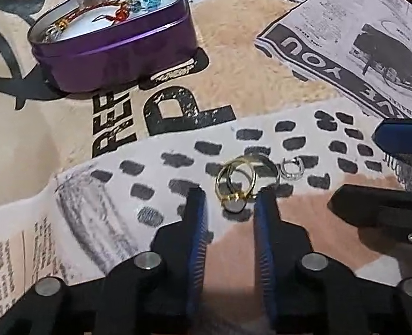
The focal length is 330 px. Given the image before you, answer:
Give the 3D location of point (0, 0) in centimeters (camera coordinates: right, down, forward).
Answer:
(-16.8, -12.3, 20.0)

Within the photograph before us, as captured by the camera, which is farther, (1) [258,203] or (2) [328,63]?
(2) [328,63]

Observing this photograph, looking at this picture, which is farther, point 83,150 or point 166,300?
point 83,150

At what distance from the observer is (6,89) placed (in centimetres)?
18.2

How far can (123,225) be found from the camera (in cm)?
12.2

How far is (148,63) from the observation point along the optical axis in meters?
0.17

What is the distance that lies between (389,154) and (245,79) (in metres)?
0.09

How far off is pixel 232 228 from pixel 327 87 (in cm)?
10.1

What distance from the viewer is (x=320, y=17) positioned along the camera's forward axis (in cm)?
23.8

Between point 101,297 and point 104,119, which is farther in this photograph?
point 104,119

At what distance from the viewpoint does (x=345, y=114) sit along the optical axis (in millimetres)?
162

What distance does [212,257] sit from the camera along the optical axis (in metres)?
0.12

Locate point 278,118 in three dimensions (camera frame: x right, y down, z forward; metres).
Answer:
(0.035, -0.024, 0.157)

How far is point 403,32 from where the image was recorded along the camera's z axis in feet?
0.84

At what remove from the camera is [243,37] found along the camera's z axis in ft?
0.61

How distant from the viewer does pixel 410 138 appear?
0.14 metres

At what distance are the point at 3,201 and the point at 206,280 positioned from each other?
112 millimetres

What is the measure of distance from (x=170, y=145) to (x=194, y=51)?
0.06m

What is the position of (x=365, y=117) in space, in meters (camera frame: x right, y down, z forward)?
(0.087, -0.025, 0.164)

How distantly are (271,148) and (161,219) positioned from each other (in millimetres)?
59

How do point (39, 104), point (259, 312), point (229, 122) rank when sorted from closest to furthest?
point (259, 312) < point (229, 122) < point (39, 104)

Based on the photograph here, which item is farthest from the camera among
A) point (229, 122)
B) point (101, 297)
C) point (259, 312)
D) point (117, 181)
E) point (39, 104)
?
point (39, 104)

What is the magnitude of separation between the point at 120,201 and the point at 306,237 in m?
0.07
